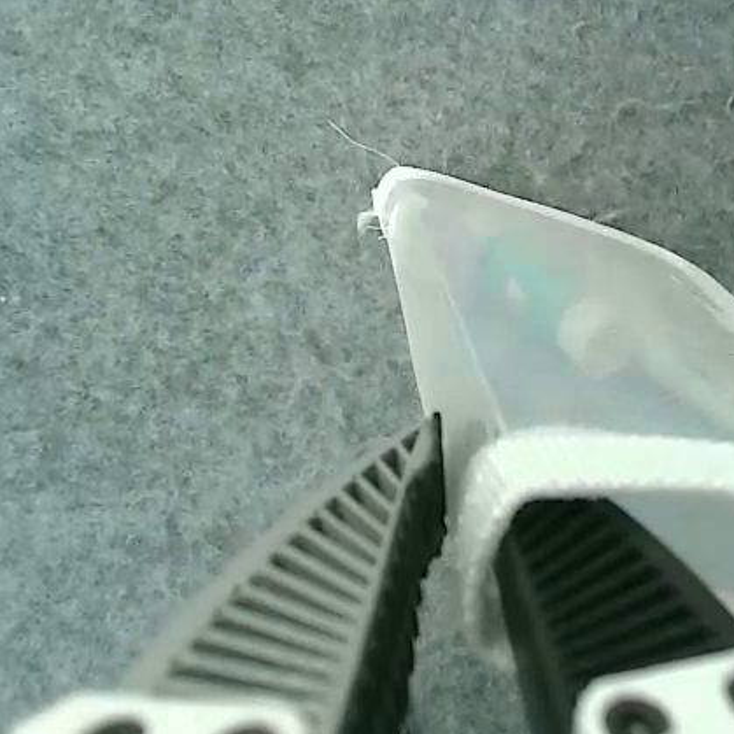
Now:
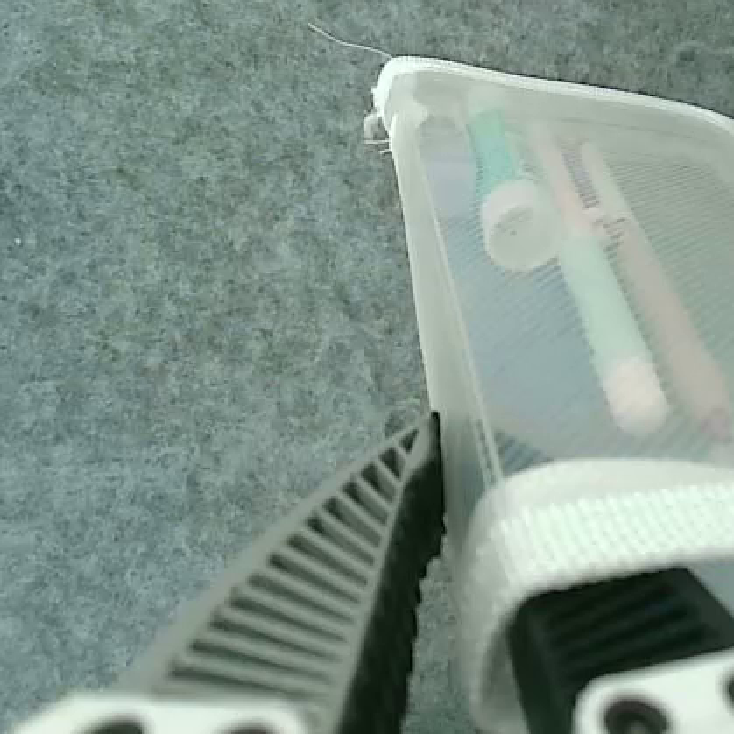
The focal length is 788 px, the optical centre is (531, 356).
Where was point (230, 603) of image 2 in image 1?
on the gripper
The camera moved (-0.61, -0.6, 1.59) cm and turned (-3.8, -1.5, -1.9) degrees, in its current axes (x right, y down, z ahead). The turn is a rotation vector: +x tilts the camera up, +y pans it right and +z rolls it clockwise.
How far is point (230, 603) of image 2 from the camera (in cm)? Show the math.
In image 1: it moves with the camera, so can't triangulate
Depth by eye ≈ 8.8 cm
